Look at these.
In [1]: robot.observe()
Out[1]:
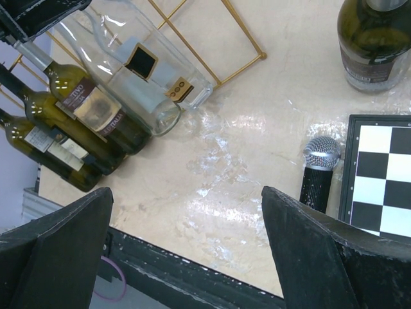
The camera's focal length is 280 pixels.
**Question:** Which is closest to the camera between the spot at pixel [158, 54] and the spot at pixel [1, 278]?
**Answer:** The spot at pixel [1, 278] is the nearer one.

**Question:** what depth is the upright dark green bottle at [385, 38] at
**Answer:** It's roughly 242 millimeters from the lens.

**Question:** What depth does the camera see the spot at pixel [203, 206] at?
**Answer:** Its depth is about 542 millimeters.

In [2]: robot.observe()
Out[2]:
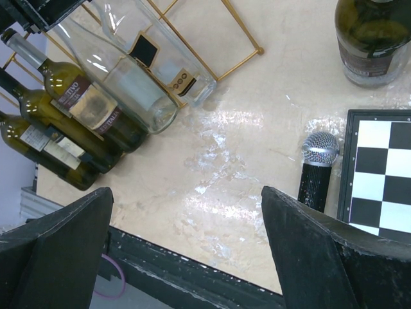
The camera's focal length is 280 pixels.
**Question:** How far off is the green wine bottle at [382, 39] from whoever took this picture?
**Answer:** 241 millimeters.

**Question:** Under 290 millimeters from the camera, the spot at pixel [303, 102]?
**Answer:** no

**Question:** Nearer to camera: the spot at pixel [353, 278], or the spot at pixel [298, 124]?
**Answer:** It's the spot at pixel [353, 278].

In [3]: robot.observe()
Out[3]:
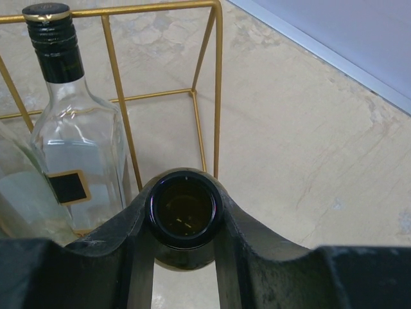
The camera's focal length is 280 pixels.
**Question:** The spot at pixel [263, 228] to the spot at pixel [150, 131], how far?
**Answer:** It comes to 326 millimeters.

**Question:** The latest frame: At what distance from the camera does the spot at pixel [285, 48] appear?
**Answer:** Maybe 437 millimeters.

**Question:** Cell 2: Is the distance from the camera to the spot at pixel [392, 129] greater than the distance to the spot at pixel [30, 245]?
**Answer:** yes

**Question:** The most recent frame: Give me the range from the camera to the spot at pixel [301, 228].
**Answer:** About 410 millimeters from the camera.

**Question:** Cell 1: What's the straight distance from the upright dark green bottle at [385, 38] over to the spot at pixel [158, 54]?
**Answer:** 261 millimeters or so.

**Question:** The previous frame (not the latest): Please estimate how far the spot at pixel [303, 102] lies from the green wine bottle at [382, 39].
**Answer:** About 211 millimeters, straight-line.

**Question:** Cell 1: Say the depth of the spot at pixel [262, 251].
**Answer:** 488 millimeters.

